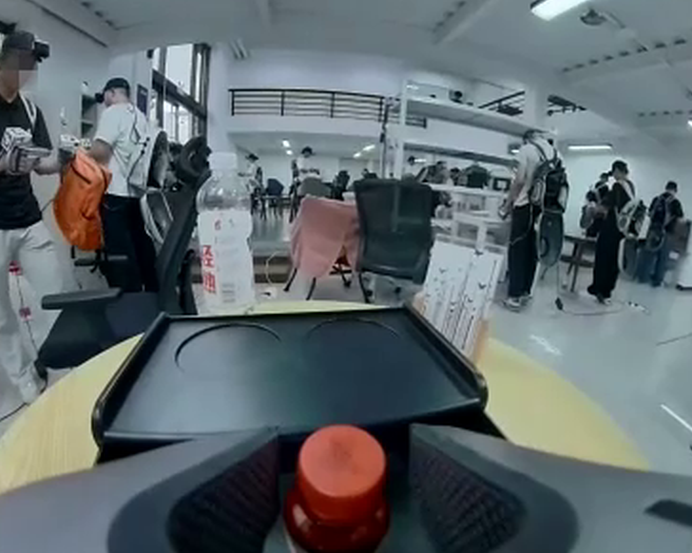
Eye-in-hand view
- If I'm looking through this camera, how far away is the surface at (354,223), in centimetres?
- 188 centimetres.
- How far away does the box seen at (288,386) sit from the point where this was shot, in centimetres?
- 18 centimetres.
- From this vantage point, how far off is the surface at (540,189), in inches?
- 75 inches.
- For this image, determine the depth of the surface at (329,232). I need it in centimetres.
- 194 centimetres.
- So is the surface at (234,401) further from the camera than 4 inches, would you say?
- Yes.
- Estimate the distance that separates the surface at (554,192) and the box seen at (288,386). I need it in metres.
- 2.51 metres.
